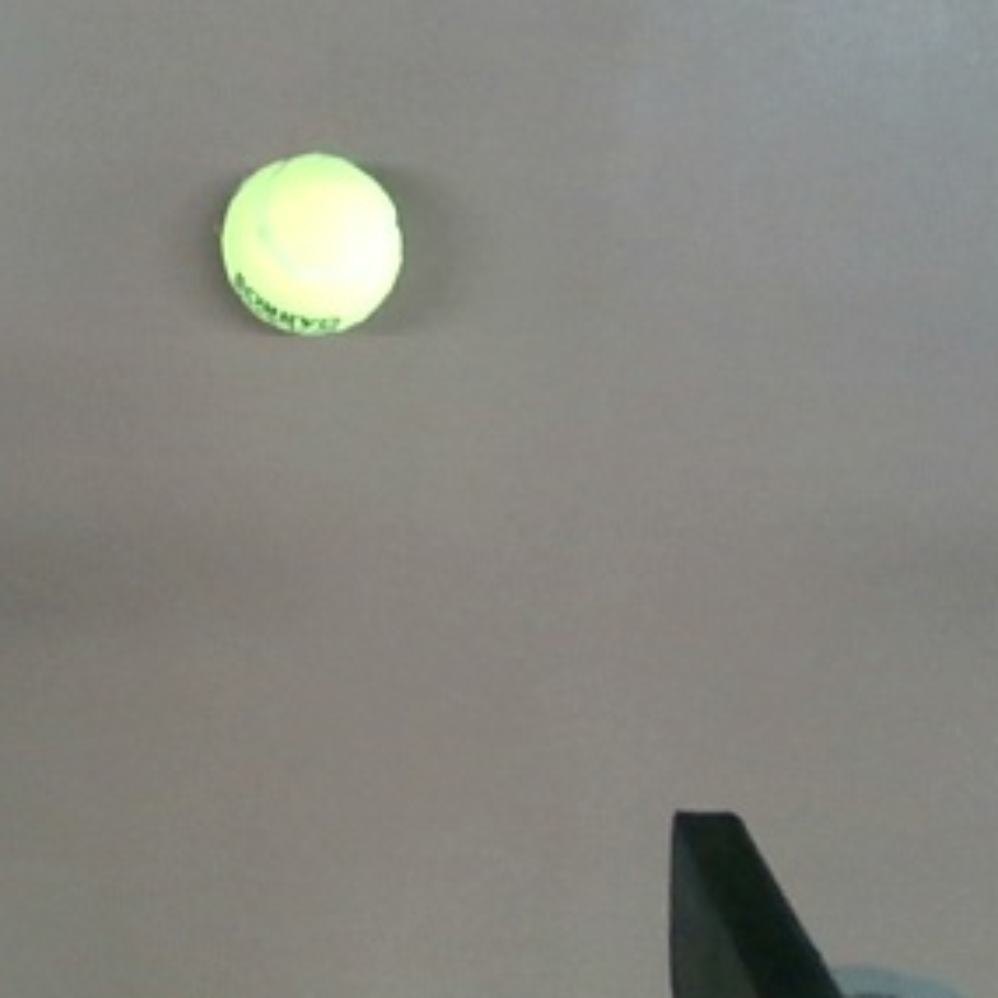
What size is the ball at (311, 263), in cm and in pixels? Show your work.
Physical span: about 6.6 cm
Endpoints: (311, 155), (311, 334)
Span in the image = 334 - 155 = 179 px
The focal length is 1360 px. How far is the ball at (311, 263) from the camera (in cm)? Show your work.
Depth = focal length * physical span / span in the image = 1360 * 6.6 / 179 = 50.1 cm
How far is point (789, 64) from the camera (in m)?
0.535
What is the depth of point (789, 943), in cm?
12.0
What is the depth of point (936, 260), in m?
0.546
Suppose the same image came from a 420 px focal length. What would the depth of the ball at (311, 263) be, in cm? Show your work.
Depth = focal length * physical span / span in the image = 420 * 6.6 / 179 = 15.5 cm
